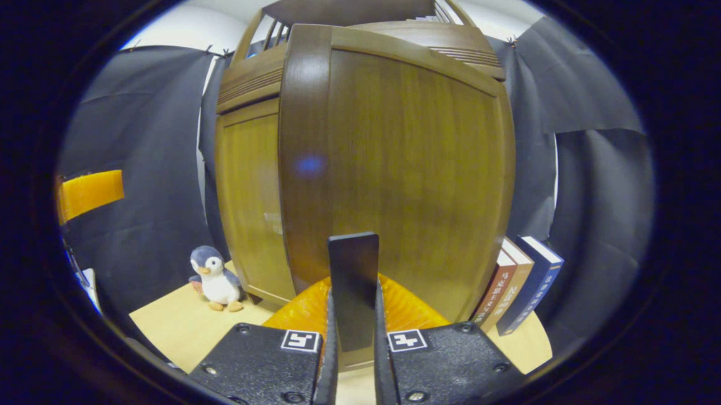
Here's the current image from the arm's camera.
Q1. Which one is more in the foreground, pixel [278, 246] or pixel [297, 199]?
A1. pixel [297, 199]

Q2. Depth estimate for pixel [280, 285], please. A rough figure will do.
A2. 0.40 m

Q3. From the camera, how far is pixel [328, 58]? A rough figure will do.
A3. 0.11 m

